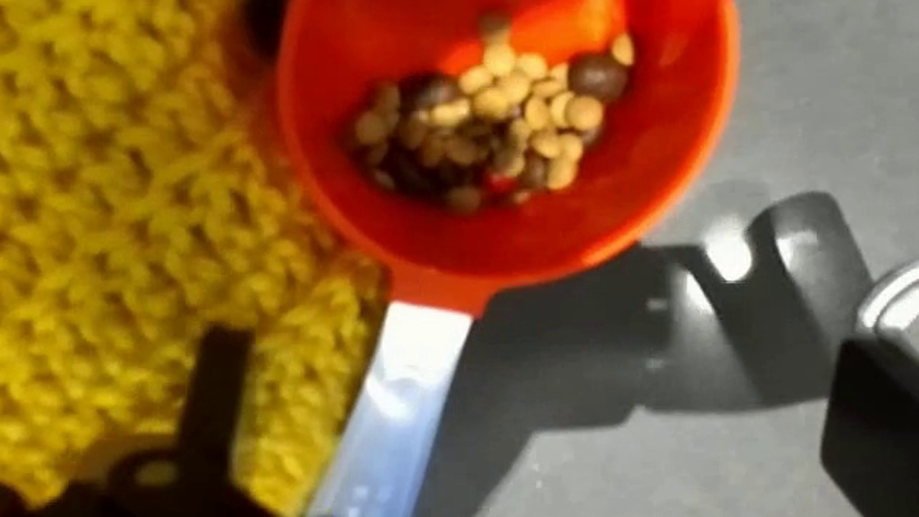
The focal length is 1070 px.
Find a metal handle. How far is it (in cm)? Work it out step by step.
Location: (365, 498)
Opposite edges: (354, 404), (434, 437)
Size in the image = sqrt((434 - 354)**2 + (437 - 404)**2) = 87 px
True size ~ 1.4 cm
Depth = focal length * true size / size in the image = 1070 * 1.4 / 87 = 17.2 cm
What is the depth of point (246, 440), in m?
0.15
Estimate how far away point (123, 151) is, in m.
0.15
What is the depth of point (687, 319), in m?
0.19
